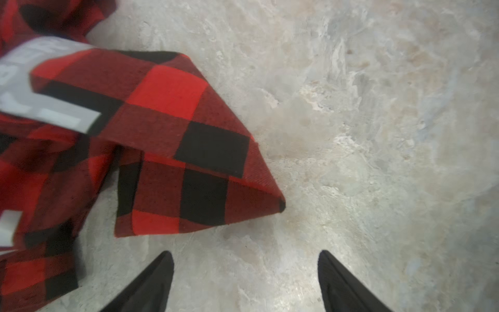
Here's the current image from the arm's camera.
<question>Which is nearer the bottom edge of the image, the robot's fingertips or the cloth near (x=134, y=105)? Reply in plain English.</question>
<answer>The robot's fingertips are closer to the bottom edge than the cloth near (x=134, y=105).</answer>
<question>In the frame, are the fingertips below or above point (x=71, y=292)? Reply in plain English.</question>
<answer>The fingertips appear above point (x=71, y=292) in the frame.</answer>
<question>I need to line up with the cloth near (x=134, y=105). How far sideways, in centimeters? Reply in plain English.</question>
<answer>Compared with the fingertips, the cloth near (x=134, y=105) sits off to the side by 6.0 cm left.</answer>
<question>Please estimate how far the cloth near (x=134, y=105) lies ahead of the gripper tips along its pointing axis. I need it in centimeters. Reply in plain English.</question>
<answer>Measured along the approach axis, the fingertips are short of the cloth near (x=134, y=105) by 3.7 cm.</answer>
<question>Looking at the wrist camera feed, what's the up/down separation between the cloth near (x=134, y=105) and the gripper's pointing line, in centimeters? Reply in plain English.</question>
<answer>Looking through the wrist camera, the vertical separation between the gripper's forward line and the cloth near (x=134, y=105) is 6.9 cm up.</answer>
